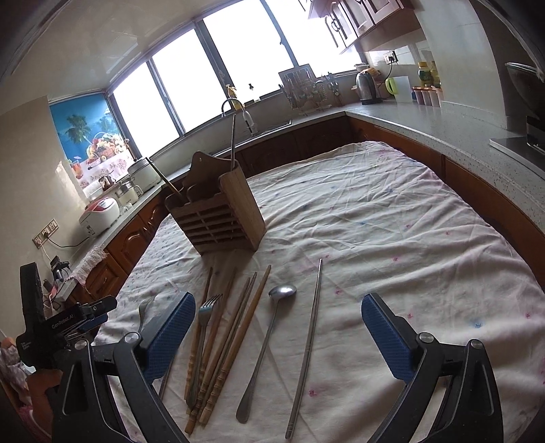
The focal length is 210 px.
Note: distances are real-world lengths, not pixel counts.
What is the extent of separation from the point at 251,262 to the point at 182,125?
7.086ft

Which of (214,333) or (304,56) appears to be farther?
(304,56)

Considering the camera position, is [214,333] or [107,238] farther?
[107,238]

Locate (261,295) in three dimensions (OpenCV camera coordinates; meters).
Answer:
(-0.021, 0.082, 0.273)

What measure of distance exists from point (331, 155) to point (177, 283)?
51.7 centimetres

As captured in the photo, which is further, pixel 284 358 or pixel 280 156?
pixel 280 156

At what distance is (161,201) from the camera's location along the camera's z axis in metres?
1.425

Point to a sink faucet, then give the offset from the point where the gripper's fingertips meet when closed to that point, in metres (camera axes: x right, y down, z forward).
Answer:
(248, 119), offset (-0.233, -0.967, 1.382)

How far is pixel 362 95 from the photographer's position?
41.84 inches

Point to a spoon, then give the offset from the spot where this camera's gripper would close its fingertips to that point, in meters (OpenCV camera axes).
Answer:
(282, 292), offset (0.006, 0.037, 0.126)

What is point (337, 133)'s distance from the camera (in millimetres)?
1155

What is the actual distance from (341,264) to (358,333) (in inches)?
3.92

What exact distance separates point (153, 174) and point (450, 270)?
6.910 feet

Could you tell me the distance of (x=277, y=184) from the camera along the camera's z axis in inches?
22.05

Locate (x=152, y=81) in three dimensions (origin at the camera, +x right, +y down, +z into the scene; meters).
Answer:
(-1.349, -1.643, 1.508)

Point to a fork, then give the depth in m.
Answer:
(202, 337), 0.243 m

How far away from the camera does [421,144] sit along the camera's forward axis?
0.423 meters

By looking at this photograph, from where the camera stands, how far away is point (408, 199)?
0.987 feet

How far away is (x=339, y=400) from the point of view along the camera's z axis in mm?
131

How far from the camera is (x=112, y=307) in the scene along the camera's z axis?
19.6cm

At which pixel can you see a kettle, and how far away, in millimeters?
(366, 85), 985 millimeters

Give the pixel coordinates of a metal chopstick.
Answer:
[308,344]
